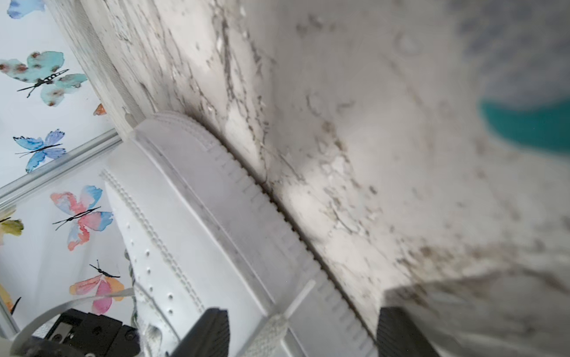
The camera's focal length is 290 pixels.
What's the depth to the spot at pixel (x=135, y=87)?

around 23.2 centimetres

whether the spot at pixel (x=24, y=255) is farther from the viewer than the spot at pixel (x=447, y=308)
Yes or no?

yes

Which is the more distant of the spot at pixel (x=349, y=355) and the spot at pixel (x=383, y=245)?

the spot at pixel (x=349, y=355)

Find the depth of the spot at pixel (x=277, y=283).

around 10.8 centimetres

